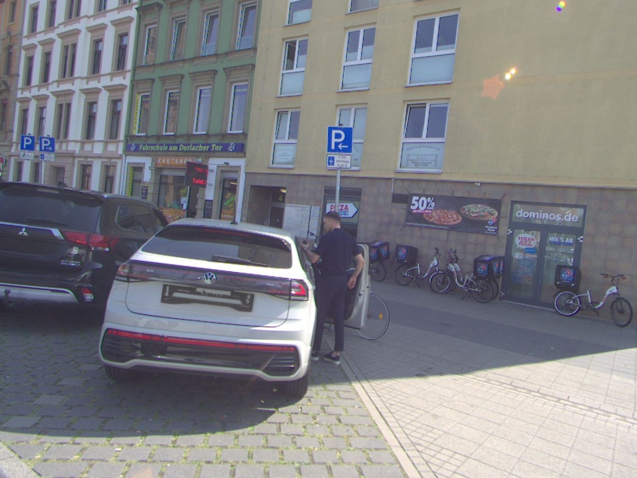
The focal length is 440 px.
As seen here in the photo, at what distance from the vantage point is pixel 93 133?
86.7 ft

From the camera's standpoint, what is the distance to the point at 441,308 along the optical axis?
10.0 m

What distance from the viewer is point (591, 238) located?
10833mm

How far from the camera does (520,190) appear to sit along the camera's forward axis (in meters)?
12.0

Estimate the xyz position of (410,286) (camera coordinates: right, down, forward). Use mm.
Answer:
(2862, 1412, 13426)

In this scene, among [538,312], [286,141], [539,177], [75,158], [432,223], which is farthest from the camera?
[75,158]

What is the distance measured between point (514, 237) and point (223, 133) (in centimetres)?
1311

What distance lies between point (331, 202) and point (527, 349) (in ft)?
33.0

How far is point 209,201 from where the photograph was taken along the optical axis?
2007 cm

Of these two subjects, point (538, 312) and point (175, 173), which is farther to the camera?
point (175, 173)

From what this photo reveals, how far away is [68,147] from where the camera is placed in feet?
91.3

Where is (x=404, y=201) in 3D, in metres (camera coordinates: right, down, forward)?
(2.83, -1.16, 14.19)

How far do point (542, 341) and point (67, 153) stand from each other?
27913 mm

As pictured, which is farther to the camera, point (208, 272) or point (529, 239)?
point (529, 239)

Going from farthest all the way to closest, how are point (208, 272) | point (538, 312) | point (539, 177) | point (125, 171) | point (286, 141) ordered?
1. point (125, 171)
2. point (286, 141)
3. point (539, 177)
4. point (538, 312)
5. point (208, 272)

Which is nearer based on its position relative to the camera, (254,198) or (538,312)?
(538,312)

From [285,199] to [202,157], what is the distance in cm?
410

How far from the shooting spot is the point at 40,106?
30679 millimetres

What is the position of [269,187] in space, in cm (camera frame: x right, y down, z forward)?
(-196, -203, 1835)

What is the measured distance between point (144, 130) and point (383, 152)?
606 inches

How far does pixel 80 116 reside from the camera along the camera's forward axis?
27.5m

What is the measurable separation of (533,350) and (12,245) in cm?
727

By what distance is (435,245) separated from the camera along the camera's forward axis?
13.5m
